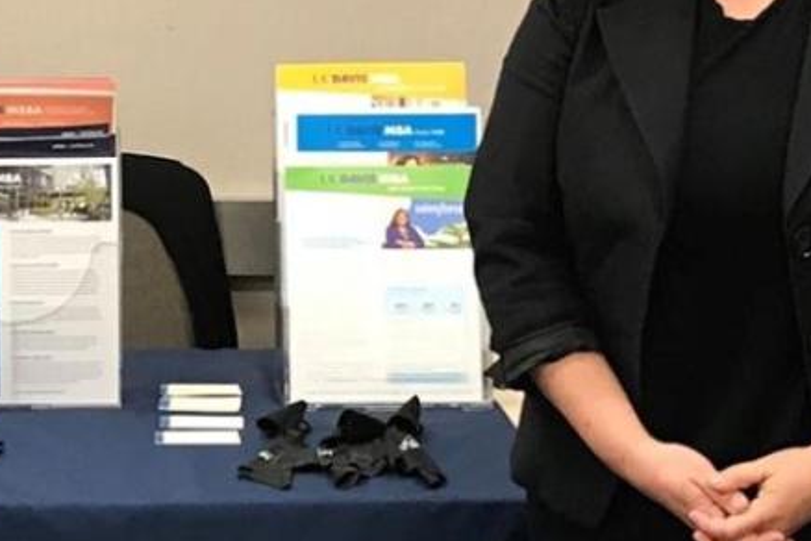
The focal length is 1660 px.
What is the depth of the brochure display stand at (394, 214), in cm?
190.6
